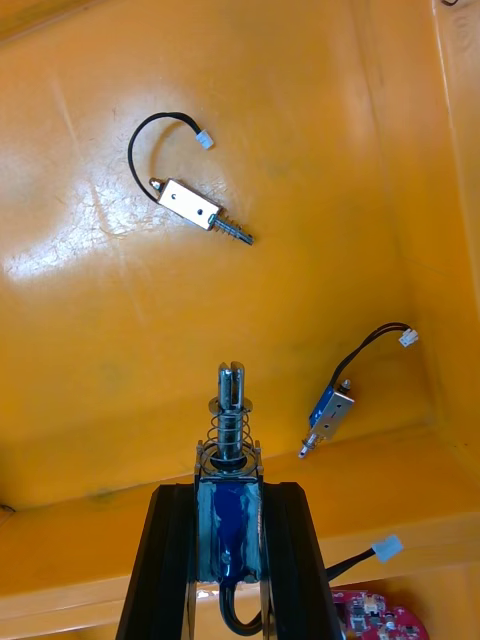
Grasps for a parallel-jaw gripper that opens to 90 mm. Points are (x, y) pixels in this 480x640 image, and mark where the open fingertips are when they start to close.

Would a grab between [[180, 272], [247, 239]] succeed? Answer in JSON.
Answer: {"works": false, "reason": "finger_hits_object"}

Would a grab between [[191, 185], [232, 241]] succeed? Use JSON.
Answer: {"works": false, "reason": "too_narrow"}

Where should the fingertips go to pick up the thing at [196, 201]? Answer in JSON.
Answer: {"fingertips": [[197, 244], [227, 182]]}

